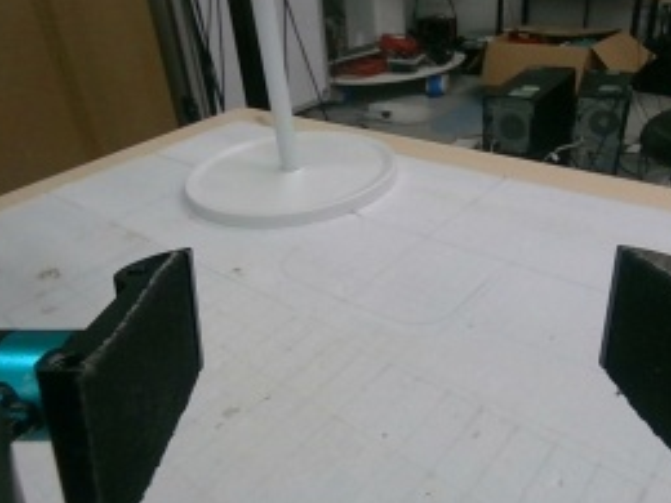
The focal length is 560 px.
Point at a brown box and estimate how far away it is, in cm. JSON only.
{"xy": [615, 50], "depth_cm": 262.3}
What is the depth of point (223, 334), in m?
0.360
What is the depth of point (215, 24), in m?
1.456
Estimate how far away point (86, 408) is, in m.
0.063
